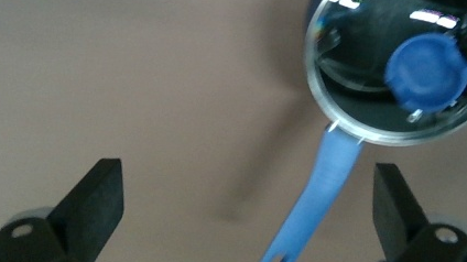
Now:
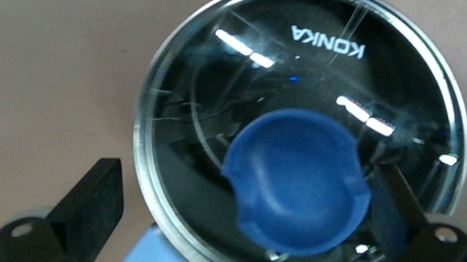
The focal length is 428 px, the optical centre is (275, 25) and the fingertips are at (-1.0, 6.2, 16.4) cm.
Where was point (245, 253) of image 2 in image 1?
[389, 123]
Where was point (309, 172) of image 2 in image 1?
[431, 66]
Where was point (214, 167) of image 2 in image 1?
[358, 92]
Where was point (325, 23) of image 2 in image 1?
out of view
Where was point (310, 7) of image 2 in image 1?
out of view
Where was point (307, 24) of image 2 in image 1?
out of view
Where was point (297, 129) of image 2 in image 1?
[419, 46]
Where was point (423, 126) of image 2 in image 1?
out of view
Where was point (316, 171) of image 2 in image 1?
[435, 64]
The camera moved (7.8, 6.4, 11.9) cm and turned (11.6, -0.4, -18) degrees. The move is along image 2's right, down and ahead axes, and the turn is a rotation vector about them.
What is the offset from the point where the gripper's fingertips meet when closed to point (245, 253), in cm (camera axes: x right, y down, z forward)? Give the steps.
Match in image 1: (389, 123)
Lens distortion: small
With the camera's turn undone = (389, 123) rotated by (-11.6, 0.4, 18) degrees = (348, 254)
Disparity in x = 348 - 245 = 103 px
Pixels from centre = 348 - 275 = 73 px
Depth = (focal length * move right - pixels from centre * move ahead) / disparity = (428 * 7.8 - 73 * 11.9) / 103 = (3338.4 - 868.7) / 103 = 2469.7 / 103 = 24.0 cm
Right of the camera = (x - centre x) * depth / focal length = (245 - 275) * 24.0 / 428 = -1.7 cm
Down from the camera = (y - centre y) * depth / focal length = (253 - 25) * 24.0 / 428 = 12.8 cm
From the fingertips = (right, down, depth) - fingertips = (-1.7, 12.8, 24.0) - (-1.0, 6.2, 16.4) = (-0.7, 6.6, 7.6) cm
Between the fingers? no
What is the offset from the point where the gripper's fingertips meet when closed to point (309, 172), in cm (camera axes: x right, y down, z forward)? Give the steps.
Match in image 1: (431, 66)
Lens distortion: small
With the camera's turn undone = (431, 66) rotated by (-11.6, 0.4, 18) degrees = (407, 206)
Disparity in x = 407 - 309 = 98 px
Pixels from centre = 407 - 275 = 132 px
Depth = (focal length * move right - pixels from centre * move ahead) / disparity = (428 * 7.8 - 132 * 11.9) / 98 = (3338.4 - 1570.8) / 98 = 1767.6 / 98 = 18.0 cm
Right of the camera = (x - centre x) * depth / focal length = (309 - 275) * 18.0 / 428 = 1.4 cm
Down from the camera = (y - centre y) * depth / focal length = (172 - 25) * 18.0 / 428 = 6.2 cm
From the fingertips = (right, down, depth) - fingertips = (1.4, 6.2, 18.0) - (-1.0, 6.2, 16.4) = (2.4, 0.0, 1.6) cm
Between the fingers? no
